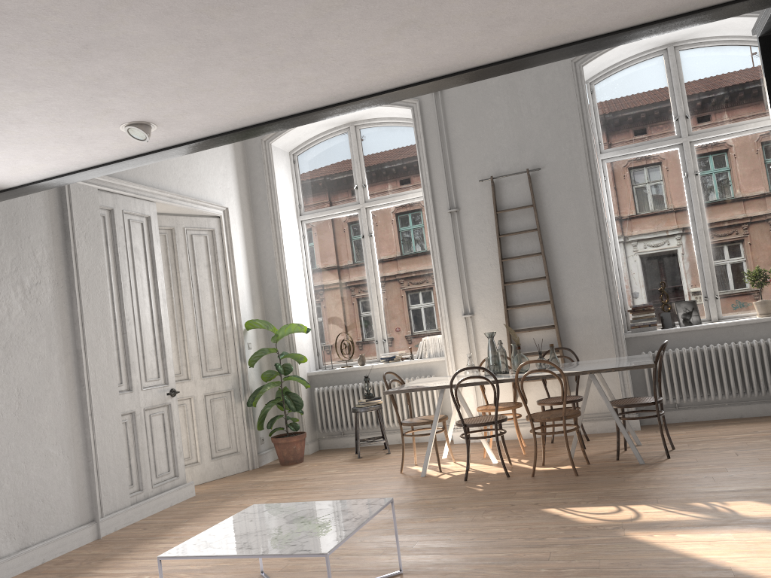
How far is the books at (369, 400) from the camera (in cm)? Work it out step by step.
Edge pixels: (357, 401), (381, 400)
Real size ≈ 26.3 cm
Size in the image = √((381 − 357)² + (401 − 400)²) = 24 px
Focal length ≈ 670 px
Distance = focal length × real size ÷ size in the image = 670 × 26.3 ÷ 24 = 734.2 cm
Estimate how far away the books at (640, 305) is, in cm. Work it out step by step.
Edge pixels: (631, 306), (653, 305)
Real size ≈ 23.2 cm
Size in the image = √((653 − 631)² + (306 − 305)²) = 22 px
Distance = focal length × real size ÷ size in the image = 670 × 23.2 ÷ 22 = 706.5 cm
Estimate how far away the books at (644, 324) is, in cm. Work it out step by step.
Edge pixels: (630, 325), (657, 323)
Real size ≈ 27.7 cm
Size in the image = √((657 − 630)² + (325 − 323)²) = 27 px
Distance = focal length × real size ÷ size in the image = 670 × 27.7 ÷ 27 = 687.4 cm
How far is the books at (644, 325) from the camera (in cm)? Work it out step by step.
Edge pixels: (630, 326), (657, 324)
Real size ≈ 28.0 cm
Size in the image = √((657 − 630)² + (326 − 324)²) = 27 px
Distance = focal length × real size ÷ size in the image = 670 × 28.0 ÷ 27 = 694.8 cm
